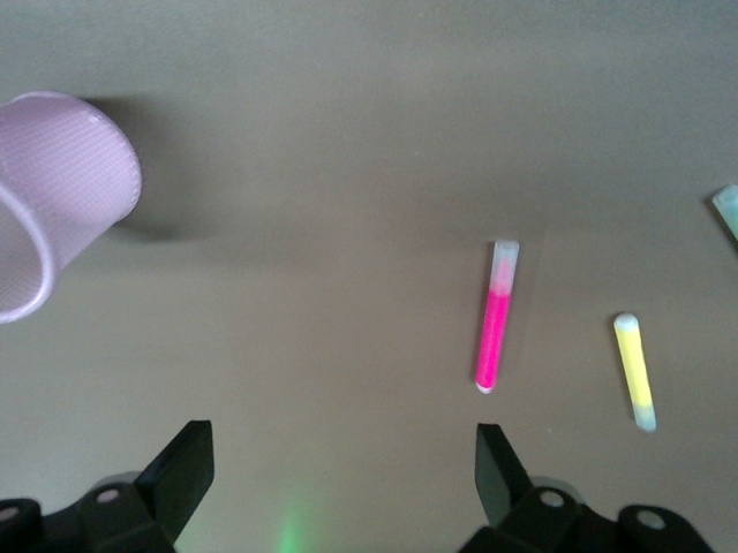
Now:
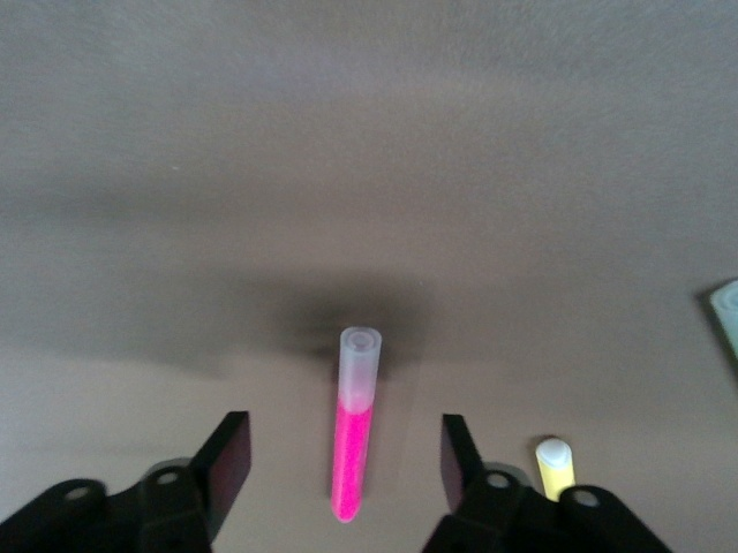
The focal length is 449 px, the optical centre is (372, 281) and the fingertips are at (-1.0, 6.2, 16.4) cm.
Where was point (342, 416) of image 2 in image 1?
[492, 299]
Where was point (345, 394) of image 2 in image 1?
[495, 282]
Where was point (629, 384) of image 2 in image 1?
[671, 268]
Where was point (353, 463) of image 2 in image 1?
[496, 337]
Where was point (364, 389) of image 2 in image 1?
[508, 278]
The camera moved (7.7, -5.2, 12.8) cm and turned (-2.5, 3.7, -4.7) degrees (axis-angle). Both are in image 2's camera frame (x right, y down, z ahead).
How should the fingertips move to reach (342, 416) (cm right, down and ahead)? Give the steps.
Match in image 1: (492, 299)
Lens distortion: small
Without the rotation = (492, 299) rotated by (2.5, -3.7, 4.7) degrees = (460, 288)
Disparity in y = 288 - 416 = -128 px
Pixels from centre = 288 - 281 = 7 px
Depth = (focal length * move down - pixels from centre * move ahead) / disparity = (449 * (-5.2) - 7 * 12.8) / (-128) = (-2334.8 - 89.6) / (-128) = -2424.4 / (-128) = 18.9 cm
Right of the camera = (x - centre x) * depth / focal length = (342 - 372) * 18.9 / 449 = -1.3 cm
Down from the camera = (y - centre y) * depth / focal length = (416 - 281) * 18.9 / 449 = 5.7 cm
From the fingertips = (right, down, depth) - fingertips = (-1.3, 5.7, 18.9) - (-1.0, 6.2, 16.4) = (-0.3, -0.5, 2.5) cm
Between the fingers? no
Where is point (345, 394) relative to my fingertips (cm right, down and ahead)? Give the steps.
Match in image 1: (495, 282)
Lens distortion: small
Without the rotation = (495, 282) rotated by (2.5, -3.7, 4.7) degrees = (465, 271)
Disparity in y = 271 - 394 = -123 px
Pixels from centre = 271 - 281 = -10 px
Depth = (focal length * move down - pixels from centre * move ahead) / disparity = (449 * (-5.2) - (-10) * 12.8) / (-123) = (-2334.8 - (-128)) / (-123) = -2206.8 / (-123) = 17.9 cm
Right of the camera = (x - centre x) * depth / focal length = (345 - 372) * 17.9 / 449 = -1.1 cm
Down from the camera = (y - centre y) * depth / focal length = (394 - 281) * 17.9 / 449 = 4.5 cm
From the fingertips = (right, down, depth) - fingertips = (-1.1, 4.5, 17.9) - (-1.0, 6.2, 16.4) = (-0.1, -1.7, 1.5) cm
Between the fingers? no
